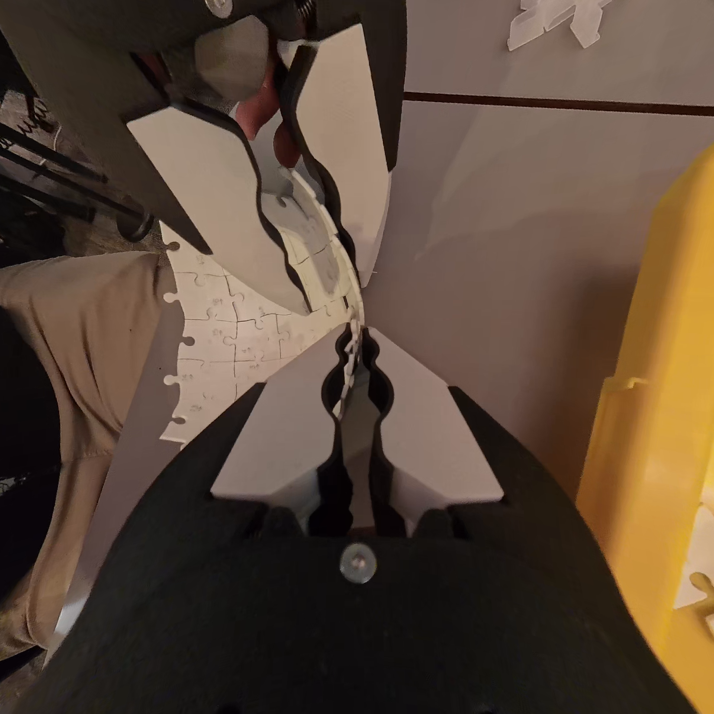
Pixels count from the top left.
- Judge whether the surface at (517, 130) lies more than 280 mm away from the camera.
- no
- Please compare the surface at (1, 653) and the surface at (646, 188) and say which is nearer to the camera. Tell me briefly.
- The surface at (646, 188), I think.
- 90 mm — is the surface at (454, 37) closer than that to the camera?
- no
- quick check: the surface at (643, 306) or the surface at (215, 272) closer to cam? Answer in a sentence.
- That would be the surface at (643, 306).
